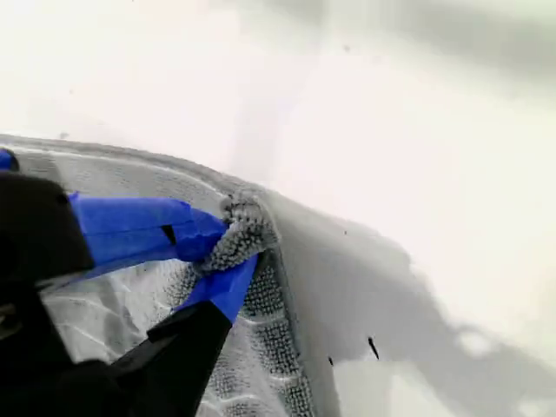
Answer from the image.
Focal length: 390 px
(1) Of the two, the spot at (396,328) and the spot at (492,68), which one is farther back?
1: the spot at (492,68)
2: the spot at (396,328)
Solution: 2
(2) Quick one: depth of the spot at (453,314)?
1: 224 mm
2: 138 mm
3: 363 mm
Solution: 2
(3) Tell me the distance between the camera and the spot at (534,116).
1: 186 mm
2: 116 mm
3: 73 mm
4: 46 mm
Solution: 2
(4) The spot at (348,83) is how far from the camera?
1: 144 mm
2: 234 mm
Solution: 1
